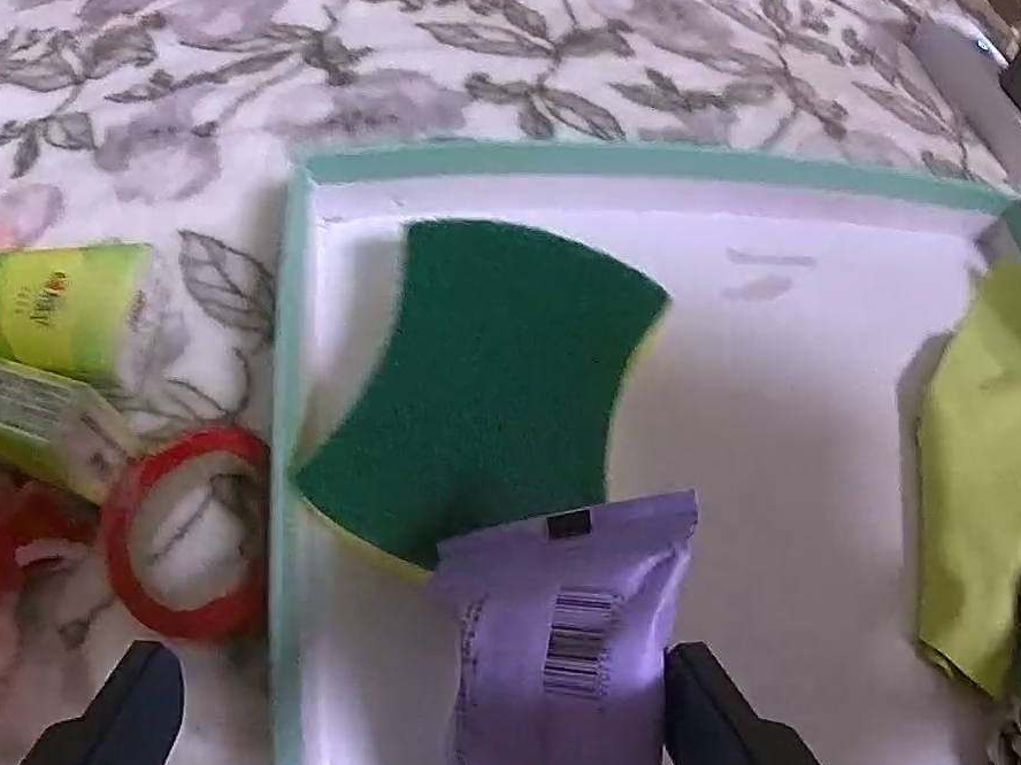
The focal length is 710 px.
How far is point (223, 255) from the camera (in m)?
0.226
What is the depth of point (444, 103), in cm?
25.1
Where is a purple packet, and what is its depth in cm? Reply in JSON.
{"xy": [557, 733], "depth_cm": 10.9}
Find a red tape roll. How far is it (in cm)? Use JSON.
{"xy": [189, 538], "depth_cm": 19.0}
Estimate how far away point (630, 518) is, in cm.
11.7
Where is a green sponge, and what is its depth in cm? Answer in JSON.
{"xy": [499, 377], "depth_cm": 17.0}
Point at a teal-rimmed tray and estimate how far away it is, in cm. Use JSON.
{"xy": [292, 595], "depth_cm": 16.0}
